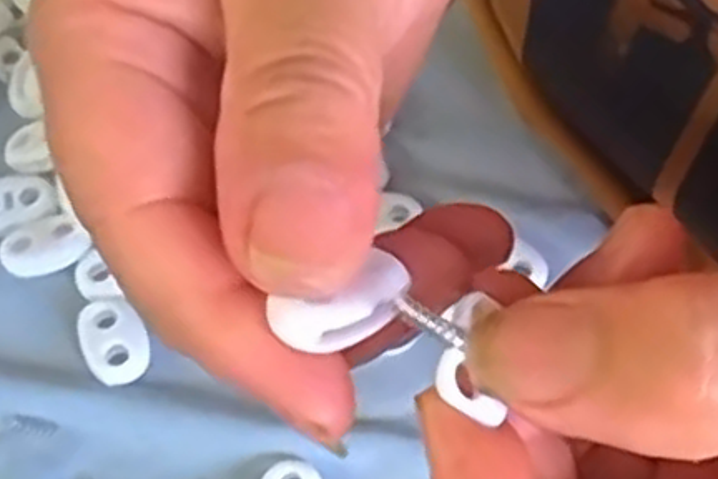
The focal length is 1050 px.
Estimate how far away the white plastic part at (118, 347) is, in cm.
25.2
